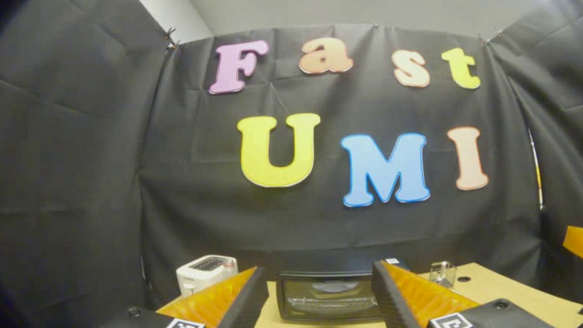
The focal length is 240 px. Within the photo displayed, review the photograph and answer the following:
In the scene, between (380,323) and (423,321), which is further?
(380,323)

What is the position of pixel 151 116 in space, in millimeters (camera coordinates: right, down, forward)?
(-766, -287, 1098)

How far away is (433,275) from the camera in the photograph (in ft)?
2.15

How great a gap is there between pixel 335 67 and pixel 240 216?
3.010 ft

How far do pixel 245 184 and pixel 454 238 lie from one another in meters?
0.94

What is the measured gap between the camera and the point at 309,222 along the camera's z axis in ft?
3.01

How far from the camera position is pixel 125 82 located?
2.936 feet

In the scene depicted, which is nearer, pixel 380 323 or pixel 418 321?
pixel 418 321

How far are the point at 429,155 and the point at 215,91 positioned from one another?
110.8 centimetres

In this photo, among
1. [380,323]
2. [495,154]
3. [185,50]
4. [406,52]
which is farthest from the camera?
[185,50]

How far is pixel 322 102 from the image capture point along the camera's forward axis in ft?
3.43

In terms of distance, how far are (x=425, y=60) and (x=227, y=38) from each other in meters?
1.21

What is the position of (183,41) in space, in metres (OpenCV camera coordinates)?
(-0.822, -1.015, 1.404)

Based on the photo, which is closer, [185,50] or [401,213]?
[401,213]

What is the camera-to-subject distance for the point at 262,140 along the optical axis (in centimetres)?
102.0

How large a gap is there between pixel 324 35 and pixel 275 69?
0.39 meters

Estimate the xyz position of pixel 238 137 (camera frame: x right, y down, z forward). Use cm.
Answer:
(-24.1, -13.3, 104.3)

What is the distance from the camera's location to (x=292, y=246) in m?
0.90

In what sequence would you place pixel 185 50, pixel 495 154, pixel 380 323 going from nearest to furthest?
pixel 380 323 → pixel 495 154 → pixel 185 50

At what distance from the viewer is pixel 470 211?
806mm

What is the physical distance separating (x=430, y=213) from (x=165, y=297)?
1378 millimetres

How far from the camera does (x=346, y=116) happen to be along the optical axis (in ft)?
3.33

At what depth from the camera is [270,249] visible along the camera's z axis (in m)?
0.91
